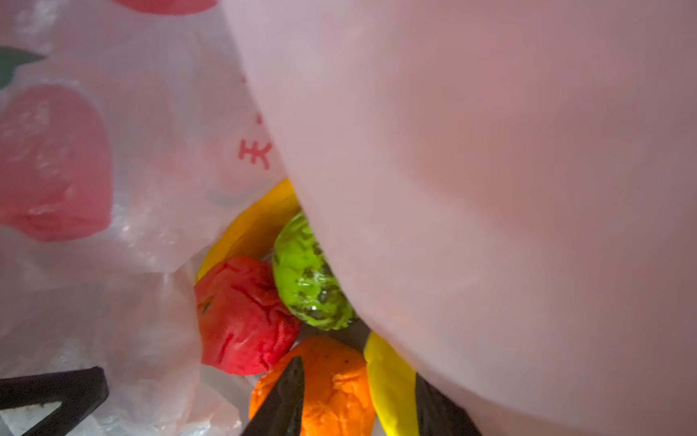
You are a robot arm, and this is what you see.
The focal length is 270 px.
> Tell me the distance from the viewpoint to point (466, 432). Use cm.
6.3 centimeters
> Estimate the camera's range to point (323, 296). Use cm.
13.6 centimeters
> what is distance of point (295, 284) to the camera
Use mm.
138 millimeters
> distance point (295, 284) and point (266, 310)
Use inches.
1.5 inches
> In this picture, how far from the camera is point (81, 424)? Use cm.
13.5 centimeters
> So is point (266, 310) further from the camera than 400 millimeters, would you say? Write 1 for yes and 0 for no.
0
